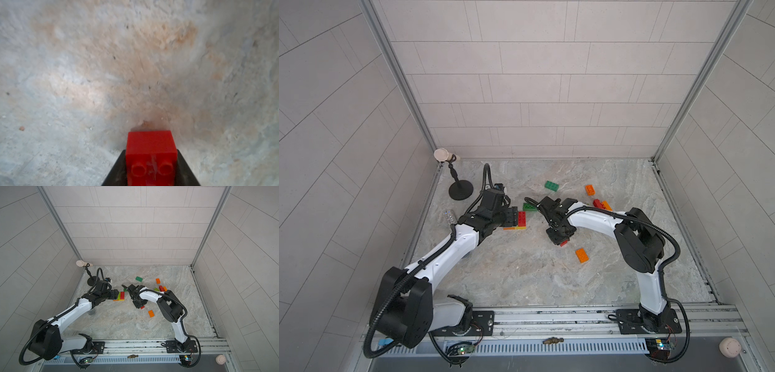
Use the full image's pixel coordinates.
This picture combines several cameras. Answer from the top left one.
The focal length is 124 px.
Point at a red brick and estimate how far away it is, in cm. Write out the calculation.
Location: (150, 156)
Endpoints: (125, 159), (176, 159)
Size in pixels = 176 - 125 = 51 px
Actual size ≈ 3.2 cm
Distance = focal length · actual size / size in pixels = 124 · 3.2 / 51 = 7.8 cm
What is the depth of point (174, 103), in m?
0.093
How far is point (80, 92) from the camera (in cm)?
8.5
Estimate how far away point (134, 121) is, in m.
0.095
